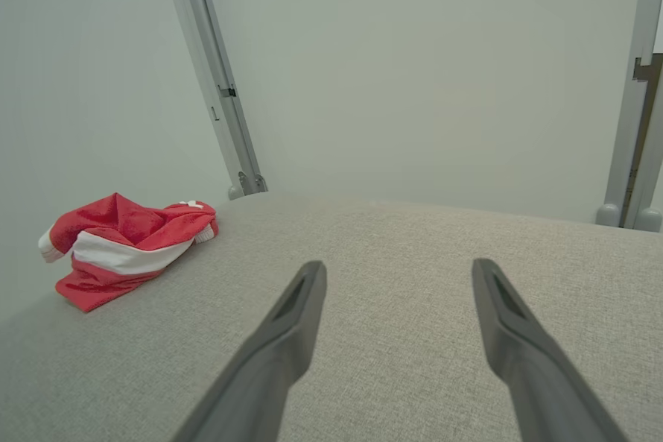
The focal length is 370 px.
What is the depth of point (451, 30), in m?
0.716
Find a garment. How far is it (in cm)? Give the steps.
Pixel: (122, 237)
Edges: (109, 196), (149, 279)
Size in pixels = √((149 - 109)² + (279 - 196)²) = 92 px
True size ≈ 10.2 cm
Distance = focal length × true size / size in pixels = 370 × 10.2 / 92 = 41.0 cm
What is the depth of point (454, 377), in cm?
24.1
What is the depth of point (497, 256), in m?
0.356
